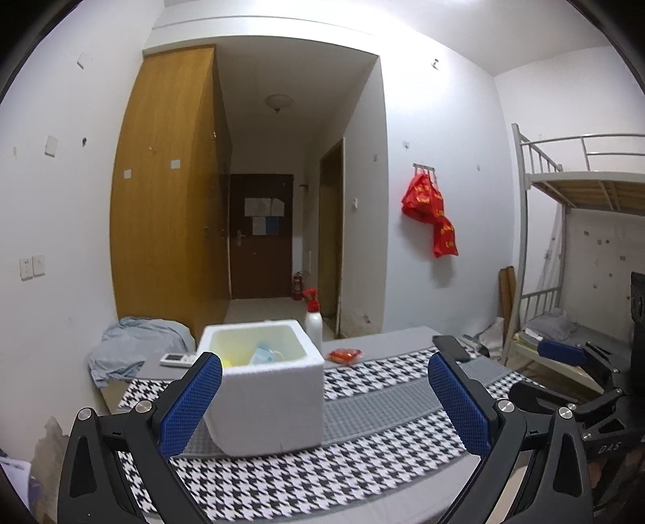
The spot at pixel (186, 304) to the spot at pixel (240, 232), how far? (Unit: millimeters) 2603 mm
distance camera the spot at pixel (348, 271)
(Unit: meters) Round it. 2.24 m
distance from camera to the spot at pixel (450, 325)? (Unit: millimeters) 1878 mm
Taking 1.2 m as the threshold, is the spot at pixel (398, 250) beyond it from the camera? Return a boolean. true
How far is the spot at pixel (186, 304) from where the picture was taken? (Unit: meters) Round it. 1.38 m
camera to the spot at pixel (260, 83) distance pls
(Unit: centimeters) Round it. 179 cm
